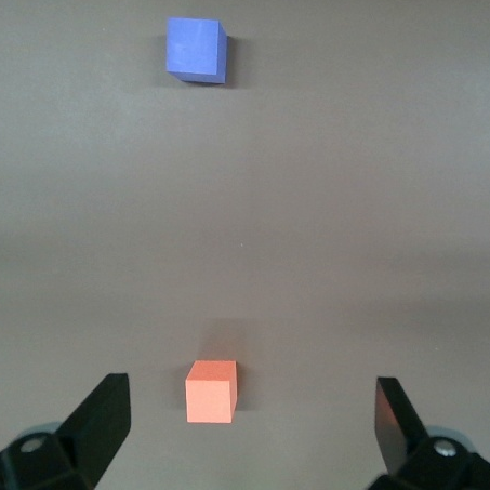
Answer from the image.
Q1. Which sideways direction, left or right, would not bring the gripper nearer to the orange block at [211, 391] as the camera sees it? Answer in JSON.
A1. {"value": "right"}

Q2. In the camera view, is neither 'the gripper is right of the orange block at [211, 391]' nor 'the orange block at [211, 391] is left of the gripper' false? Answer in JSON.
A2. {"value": "yes"}

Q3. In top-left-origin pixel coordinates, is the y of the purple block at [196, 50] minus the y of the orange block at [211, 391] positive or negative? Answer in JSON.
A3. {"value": "negative"}

